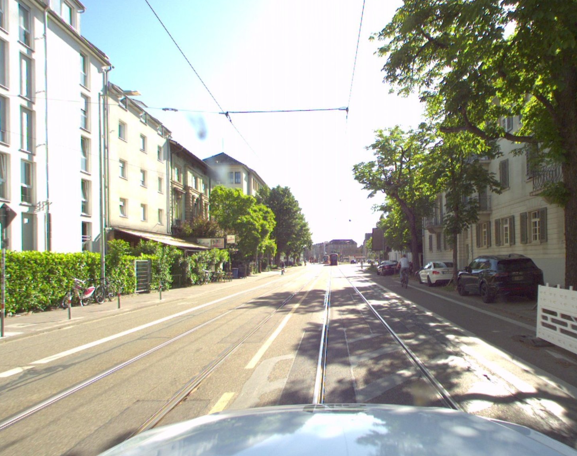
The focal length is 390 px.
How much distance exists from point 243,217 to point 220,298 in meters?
25.7

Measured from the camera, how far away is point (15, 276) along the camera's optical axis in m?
12.8

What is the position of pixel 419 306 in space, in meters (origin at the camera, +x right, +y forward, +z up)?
(4.23, 11.91, -2.50)

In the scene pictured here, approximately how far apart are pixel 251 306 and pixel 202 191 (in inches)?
1441

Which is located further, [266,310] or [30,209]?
[30,209]

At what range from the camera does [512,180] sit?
21242mm

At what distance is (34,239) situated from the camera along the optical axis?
2191 cm

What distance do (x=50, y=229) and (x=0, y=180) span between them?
3636mm

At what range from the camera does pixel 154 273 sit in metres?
22.0

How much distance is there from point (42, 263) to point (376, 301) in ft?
37.9

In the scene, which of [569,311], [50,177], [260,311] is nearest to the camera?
[569,311]

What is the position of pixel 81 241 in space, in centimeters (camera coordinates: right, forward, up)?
(-1271, 2552, -89)

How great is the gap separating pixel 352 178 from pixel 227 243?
1590 centimetres

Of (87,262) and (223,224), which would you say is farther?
(223,224)

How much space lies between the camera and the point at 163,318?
11197 millimetres

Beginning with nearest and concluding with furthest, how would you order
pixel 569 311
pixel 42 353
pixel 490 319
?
pixel 569 311 → pixel 42 353 → pixel 490 319

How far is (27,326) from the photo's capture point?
35.4ft

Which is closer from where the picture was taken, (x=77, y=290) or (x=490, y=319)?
(x=490, y=319)

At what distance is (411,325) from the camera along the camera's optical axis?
27.3 feet

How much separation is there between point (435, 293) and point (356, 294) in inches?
137

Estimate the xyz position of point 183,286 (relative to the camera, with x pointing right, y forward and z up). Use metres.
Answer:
(-6.89, 26.50, -3.91)

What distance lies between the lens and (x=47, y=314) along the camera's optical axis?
1324cm

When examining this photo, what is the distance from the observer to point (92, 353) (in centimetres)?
698
